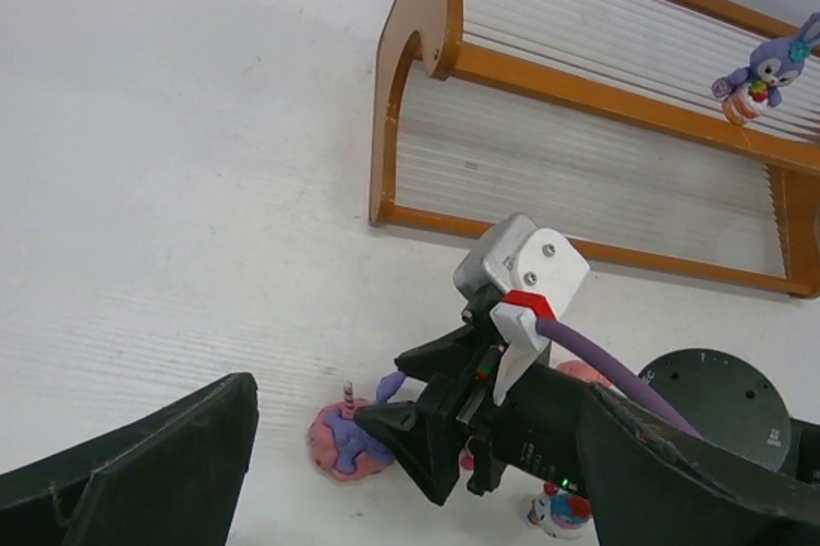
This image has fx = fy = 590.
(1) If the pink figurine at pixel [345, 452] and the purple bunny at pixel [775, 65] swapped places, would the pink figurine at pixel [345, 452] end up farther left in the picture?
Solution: no
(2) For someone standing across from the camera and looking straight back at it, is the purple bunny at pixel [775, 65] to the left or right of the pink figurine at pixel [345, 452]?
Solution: left
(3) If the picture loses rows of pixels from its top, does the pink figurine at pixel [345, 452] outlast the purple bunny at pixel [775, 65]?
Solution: yes
